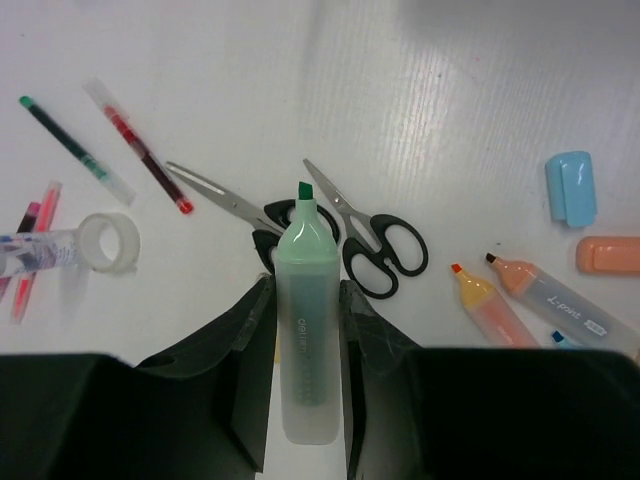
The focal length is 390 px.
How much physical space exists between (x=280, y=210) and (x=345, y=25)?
137 millimetres

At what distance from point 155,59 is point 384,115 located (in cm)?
19.2

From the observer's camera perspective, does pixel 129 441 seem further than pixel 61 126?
No

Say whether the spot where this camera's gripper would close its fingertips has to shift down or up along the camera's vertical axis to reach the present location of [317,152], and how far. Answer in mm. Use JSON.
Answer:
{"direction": "up", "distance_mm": 83}

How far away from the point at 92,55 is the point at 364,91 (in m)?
0.237

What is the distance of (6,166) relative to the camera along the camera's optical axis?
366mm

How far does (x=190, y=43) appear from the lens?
0.302 metres

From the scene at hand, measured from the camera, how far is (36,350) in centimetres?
38.0

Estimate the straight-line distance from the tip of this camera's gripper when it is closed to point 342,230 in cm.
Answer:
13.9

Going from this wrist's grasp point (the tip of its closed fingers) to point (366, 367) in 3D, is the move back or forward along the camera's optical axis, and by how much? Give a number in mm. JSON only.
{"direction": "back", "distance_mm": 81}

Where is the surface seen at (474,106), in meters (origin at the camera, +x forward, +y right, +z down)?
(0.253, 0.099, -0.090)

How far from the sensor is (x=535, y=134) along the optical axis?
245 millimetres

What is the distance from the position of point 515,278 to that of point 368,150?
12.9 centimetres

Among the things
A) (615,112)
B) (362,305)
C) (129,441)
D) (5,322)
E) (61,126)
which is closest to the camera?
(129,441)

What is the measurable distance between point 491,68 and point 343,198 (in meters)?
0.127

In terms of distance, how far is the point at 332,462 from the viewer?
12.08 inches

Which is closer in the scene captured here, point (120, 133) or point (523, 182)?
point (523, 182)

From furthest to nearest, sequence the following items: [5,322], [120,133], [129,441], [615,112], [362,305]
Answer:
[5,322]
[120,133]
[615,112]
[362,305]
[129,441]

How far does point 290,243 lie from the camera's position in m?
0.132

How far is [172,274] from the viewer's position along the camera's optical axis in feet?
1.077

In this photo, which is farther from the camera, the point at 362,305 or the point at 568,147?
the point at 568,147

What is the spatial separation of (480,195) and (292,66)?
0.161 metres

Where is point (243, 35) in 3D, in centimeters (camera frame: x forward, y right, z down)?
(29.0, -5.9, -15.6)

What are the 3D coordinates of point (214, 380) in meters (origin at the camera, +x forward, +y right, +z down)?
(0.062, -0.017, 0.022)

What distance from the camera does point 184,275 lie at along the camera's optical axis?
325 millimetres

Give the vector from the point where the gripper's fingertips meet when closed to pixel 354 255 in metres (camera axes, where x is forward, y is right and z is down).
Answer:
(0.134, 0.029, -0.009)

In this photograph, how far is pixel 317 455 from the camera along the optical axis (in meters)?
0.310
